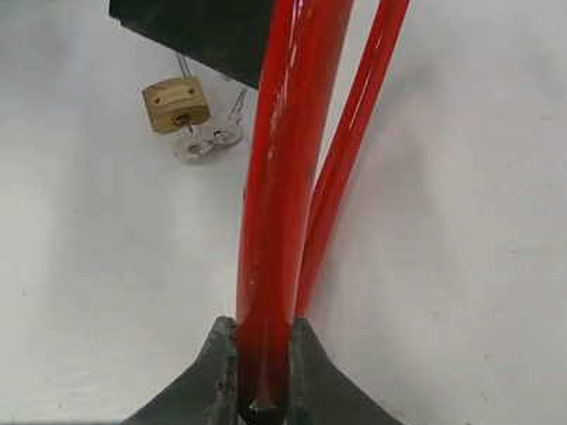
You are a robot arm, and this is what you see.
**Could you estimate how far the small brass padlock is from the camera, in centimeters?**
26.4

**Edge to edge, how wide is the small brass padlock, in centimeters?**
2.8

